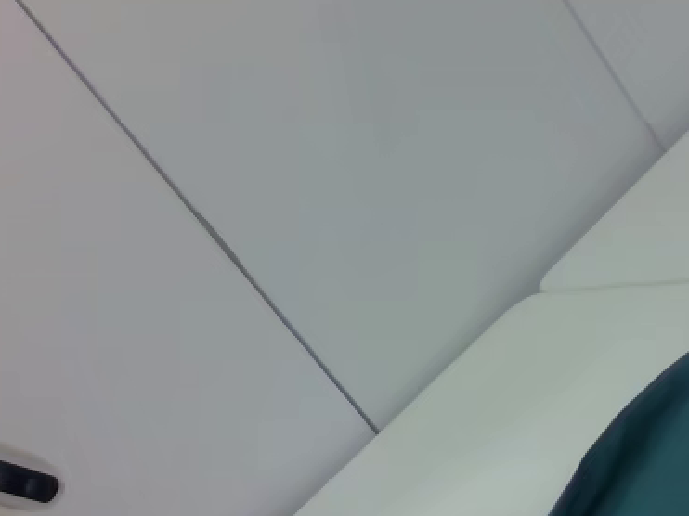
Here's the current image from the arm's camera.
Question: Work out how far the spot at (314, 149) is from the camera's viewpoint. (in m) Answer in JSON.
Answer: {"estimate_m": 0.911}

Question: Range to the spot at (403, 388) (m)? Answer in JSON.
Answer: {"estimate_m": 0.935}

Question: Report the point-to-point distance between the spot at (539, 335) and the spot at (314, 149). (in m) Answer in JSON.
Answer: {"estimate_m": 0.233}

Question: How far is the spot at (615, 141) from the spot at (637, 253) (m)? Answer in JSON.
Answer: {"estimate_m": 0.184}

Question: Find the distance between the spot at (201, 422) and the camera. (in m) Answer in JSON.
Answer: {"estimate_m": 0.879}

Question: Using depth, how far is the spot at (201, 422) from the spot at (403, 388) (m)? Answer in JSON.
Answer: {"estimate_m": 0.171}

